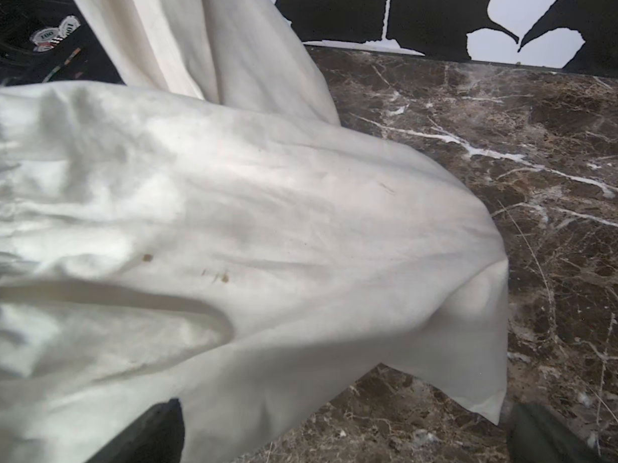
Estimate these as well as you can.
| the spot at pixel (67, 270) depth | 14.2 cm |
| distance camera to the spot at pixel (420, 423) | 23.5 cm |
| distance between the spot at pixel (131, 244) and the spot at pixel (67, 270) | 2.3 cm |
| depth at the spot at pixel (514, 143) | 34.7 cm |
